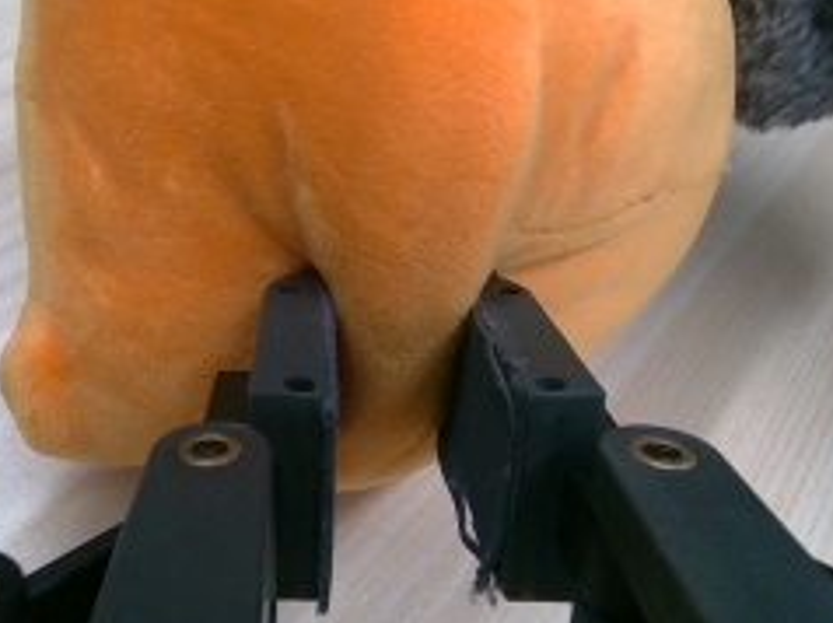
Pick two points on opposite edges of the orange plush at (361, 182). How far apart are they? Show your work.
True size ≈ 9.8 cm
Edge pixels: (22, 182), (715, 182)
Size in the image = 715 - 22 = 693 px
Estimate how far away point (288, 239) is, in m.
0.092
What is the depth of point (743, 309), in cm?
21.1
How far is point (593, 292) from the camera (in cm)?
11.7
